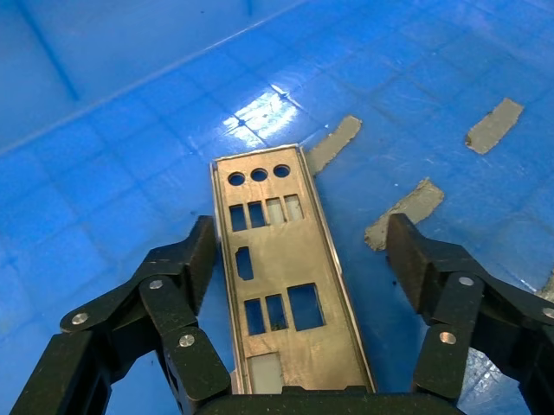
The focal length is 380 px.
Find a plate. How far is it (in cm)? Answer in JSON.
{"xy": [289, 258], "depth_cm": 15.8}
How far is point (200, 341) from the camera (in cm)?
8.8
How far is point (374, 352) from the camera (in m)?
0.14
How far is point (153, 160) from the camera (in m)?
0.19
